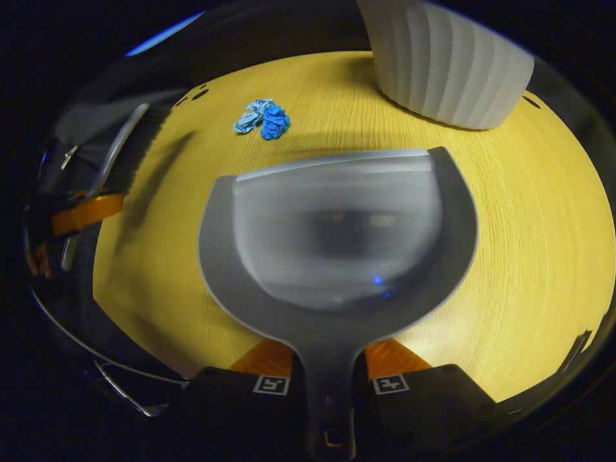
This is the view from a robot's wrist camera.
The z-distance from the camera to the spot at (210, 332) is 7 inches.
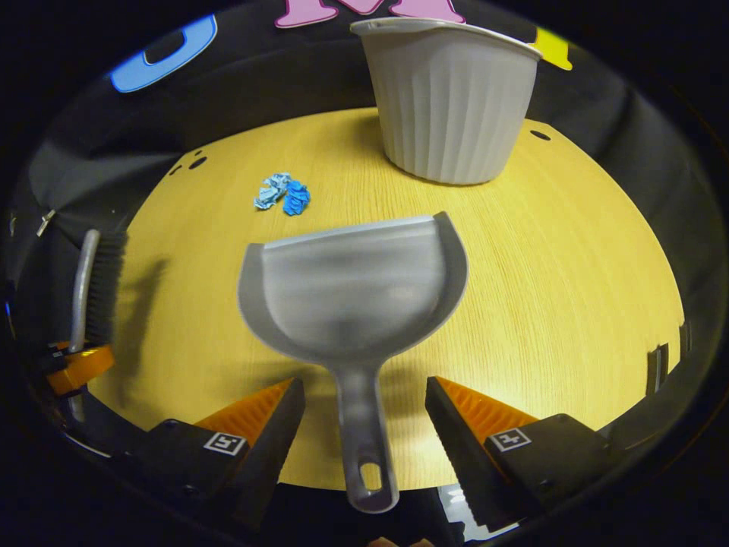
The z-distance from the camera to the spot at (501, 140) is 8 inches.
